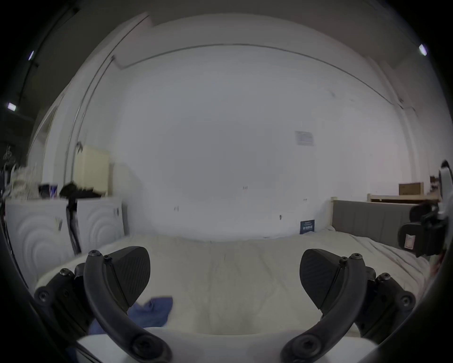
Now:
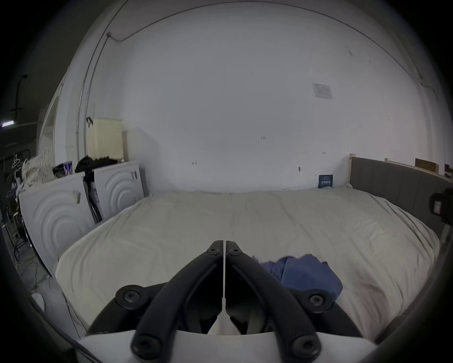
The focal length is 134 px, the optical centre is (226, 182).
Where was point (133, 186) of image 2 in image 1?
[114, 223]
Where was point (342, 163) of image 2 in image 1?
[323, 207]
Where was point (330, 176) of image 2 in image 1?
[312, 221]
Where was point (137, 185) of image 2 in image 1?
[118, 223]
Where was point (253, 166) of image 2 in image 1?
[233, 216]
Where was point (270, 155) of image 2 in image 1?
[251, 205]
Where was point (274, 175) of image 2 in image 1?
[254, 224]
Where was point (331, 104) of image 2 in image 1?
[312, 150]
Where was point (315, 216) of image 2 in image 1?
[293, 267]
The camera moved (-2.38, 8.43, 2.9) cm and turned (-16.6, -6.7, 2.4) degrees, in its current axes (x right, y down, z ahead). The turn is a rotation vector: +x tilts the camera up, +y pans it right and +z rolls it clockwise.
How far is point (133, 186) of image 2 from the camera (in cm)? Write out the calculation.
Same point in image 1: (114, 223)
Lens distortion: too large to triangulate
Depth: about 111.4 cm
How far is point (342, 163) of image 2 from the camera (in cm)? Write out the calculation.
Same point in image 1: (323, 207)
Lens distortion: too large to triangulate
Depth: about 103.9 cm
